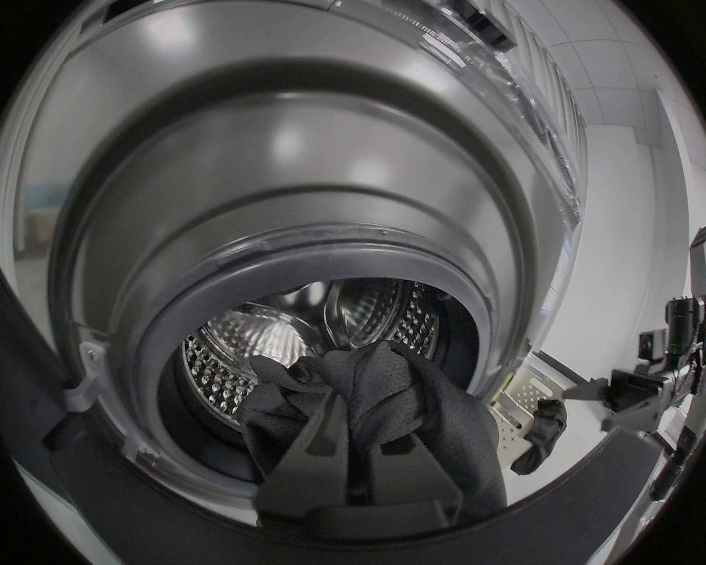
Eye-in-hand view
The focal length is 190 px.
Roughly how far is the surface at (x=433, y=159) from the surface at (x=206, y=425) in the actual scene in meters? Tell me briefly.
Approximately 0.311 m.

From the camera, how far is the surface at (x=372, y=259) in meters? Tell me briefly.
About 0.093 m.

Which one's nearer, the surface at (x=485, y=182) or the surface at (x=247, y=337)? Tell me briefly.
Looks like the surface at (x=485, y=182).

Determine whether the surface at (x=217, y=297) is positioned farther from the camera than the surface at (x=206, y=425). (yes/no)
no

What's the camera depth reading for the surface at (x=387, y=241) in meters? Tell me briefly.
The depth is 0.095 m.

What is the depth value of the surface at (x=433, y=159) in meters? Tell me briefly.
0.089 m from the camera.

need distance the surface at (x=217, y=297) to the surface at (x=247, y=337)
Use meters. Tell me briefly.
About 0.371 m, straight-line.

